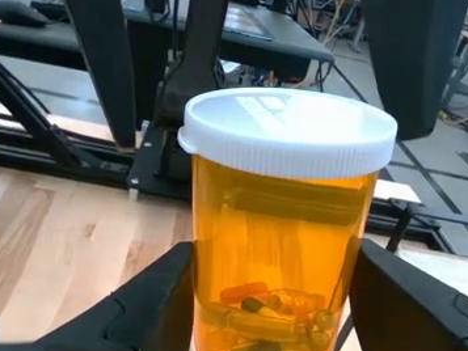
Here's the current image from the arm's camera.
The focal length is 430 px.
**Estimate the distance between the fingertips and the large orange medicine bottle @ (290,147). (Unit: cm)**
Roughly 4.3 cm.

